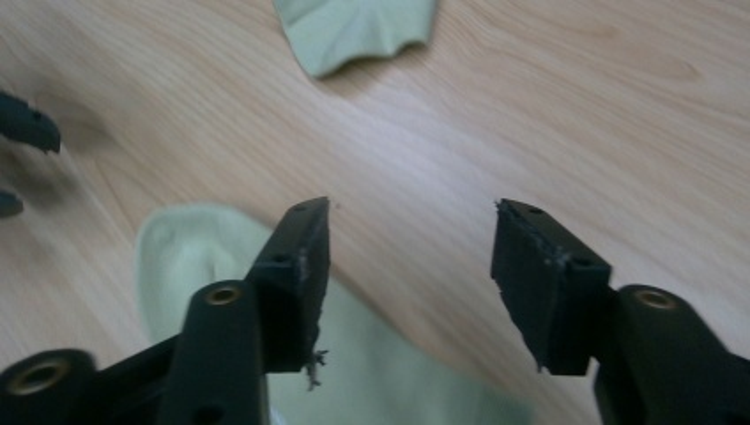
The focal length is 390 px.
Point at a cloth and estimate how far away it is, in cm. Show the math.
Position in the image: (340, 30)
Edges: (289, 38), (427, 38)
Size in pixels = 427 - 289 = 138 px
Physical size ~ 7.7 cm
Distance = focal length * physical size / size in pixels = 390 * 7.7 / 138 = 21.8 cm
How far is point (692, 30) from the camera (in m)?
0.196
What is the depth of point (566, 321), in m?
0.071
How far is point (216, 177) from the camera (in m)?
0.191
